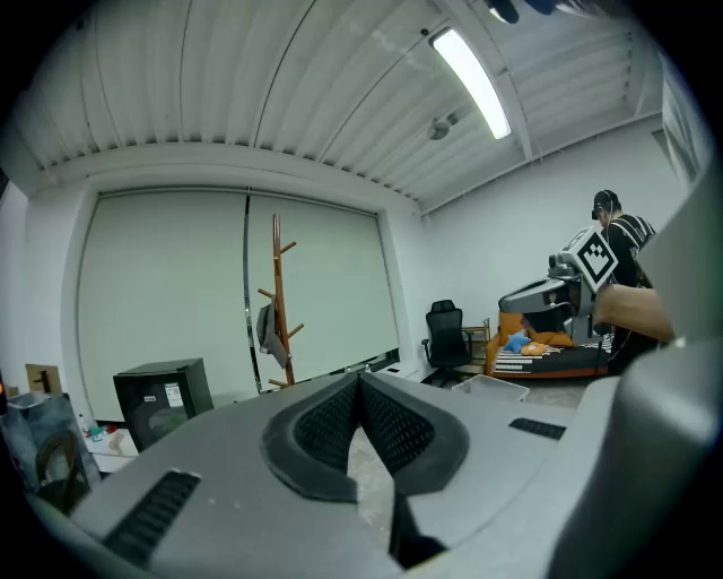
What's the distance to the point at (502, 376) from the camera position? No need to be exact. About 1.3 m.
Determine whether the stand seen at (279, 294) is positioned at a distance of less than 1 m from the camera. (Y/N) Y.
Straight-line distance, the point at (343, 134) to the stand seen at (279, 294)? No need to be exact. About 1.7 m.
